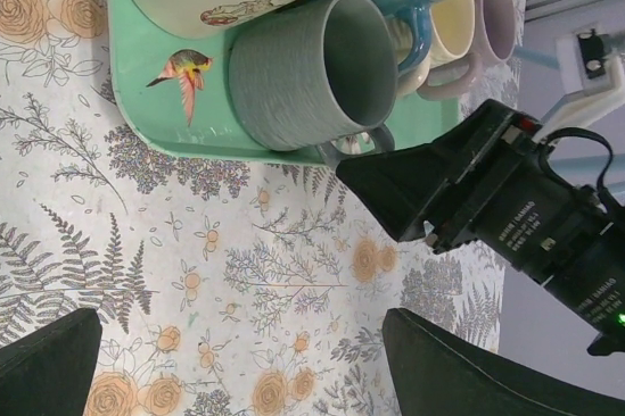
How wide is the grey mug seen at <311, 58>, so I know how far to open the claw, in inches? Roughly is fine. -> 5 inches
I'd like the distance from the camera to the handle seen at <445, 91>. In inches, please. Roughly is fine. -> 20 inches
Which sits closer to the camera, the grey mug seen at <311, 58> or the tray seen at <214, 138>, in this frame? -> the grey mug
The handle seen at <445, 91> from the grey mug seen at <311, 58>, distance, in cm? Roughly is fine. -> 26 centimetres
